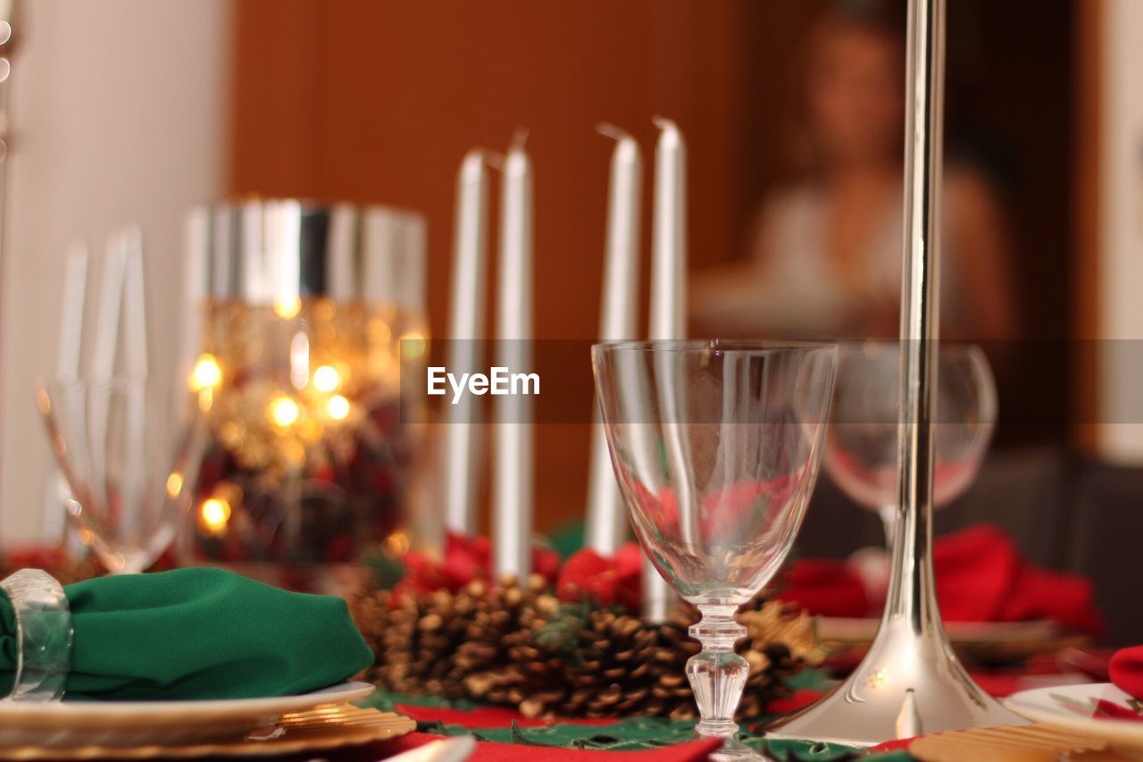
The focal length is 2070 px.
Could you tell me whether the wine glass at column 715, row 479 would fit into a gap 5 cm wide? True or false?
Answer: False.
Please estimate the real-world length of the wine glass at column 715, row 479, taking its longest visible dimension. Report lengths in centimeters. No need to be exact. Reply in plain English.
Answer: In real life, the wine glass at column 715, row 479 is about 17 cm long.
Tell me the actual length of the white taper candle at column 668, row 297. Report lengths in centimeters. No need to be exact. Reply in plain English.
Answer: The longest visible dimension of the white taper candle at column 668, row 297 is 25 cm.
